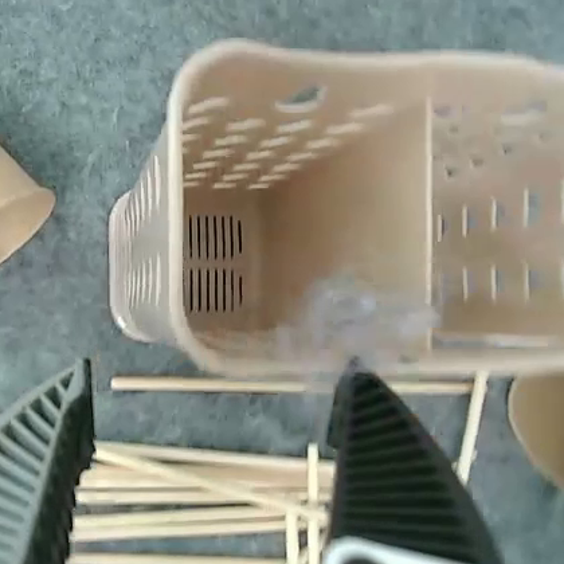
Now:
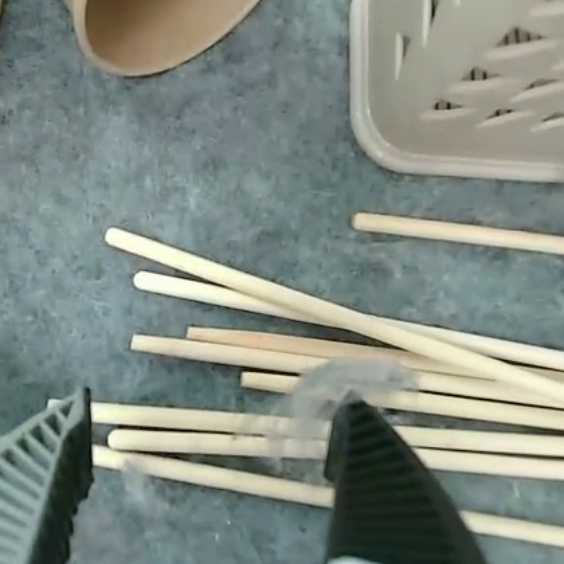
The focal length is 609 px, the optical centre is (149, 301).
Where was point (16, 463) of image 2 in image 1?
on the gripper
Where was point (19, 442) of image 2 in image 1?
on the gripper
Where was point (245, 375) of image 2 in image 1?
hidden
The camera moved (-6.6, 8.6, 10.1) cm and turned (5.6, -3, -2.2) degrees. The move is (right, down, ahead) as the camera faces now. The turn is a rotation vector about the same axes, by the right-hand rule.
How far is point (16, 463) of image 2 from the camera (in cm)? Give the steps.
Same point in image 1: it moves with the camera, so can't triangulate
Depth: about 10.1 cm
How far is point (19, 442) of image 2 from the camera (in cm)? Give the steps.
Same point in image 1: it moves with the camera, so can't triangulate
Depth: about 10.6 cm
